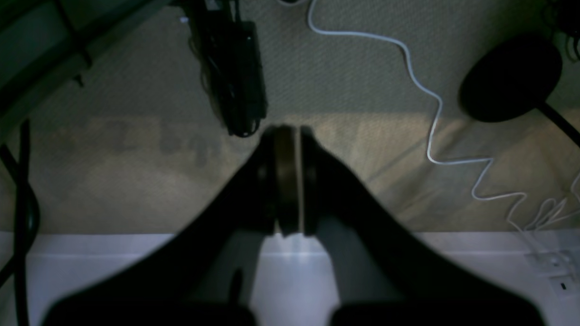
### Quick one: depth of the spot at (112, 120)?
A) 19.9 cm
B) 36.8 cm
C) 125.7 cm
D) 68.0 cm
D)

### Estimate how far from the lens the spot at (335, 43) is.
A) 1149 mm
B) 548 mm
B)

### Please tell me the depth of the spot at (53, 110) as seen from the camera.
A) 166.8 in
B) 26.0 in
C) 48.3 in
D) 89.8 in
B)

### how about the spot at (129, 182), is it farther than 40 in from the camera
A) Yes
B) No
B)

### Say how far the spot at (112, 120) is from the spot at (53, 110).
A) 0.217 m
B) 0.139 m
B)

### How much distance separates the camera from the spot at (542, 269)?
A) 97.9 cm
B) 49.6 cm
A)

